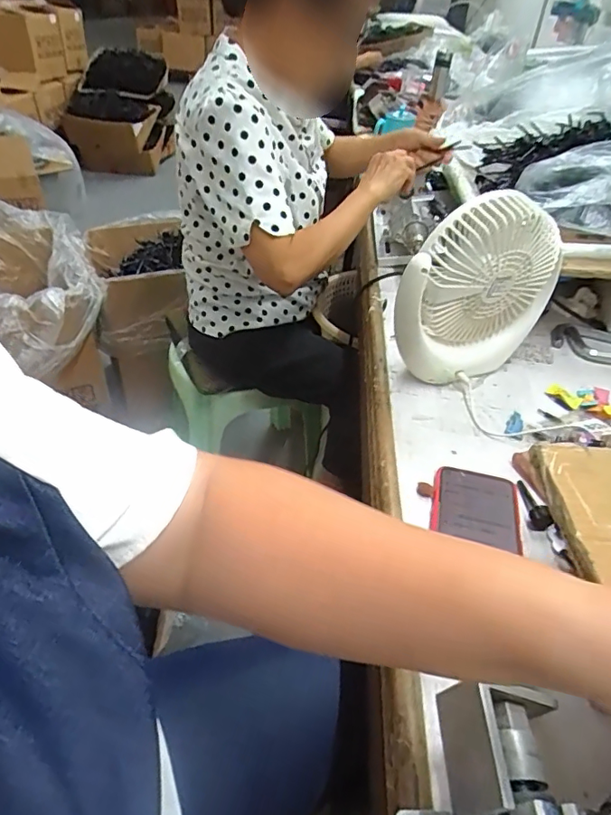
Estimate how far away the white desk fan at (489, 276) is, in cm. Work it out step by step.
Opposite edges: (538, 204), (411, 374)
Physical size ~ 24.0 cm
Size in pixels = sqrt((538 - 411)**2 + (374 - 204)**2) = 212 px
Focal length ~ 520 px
Depth = focal length * physical size / size in pixels = 520 * 24.0 / 212 = 58.9 cm
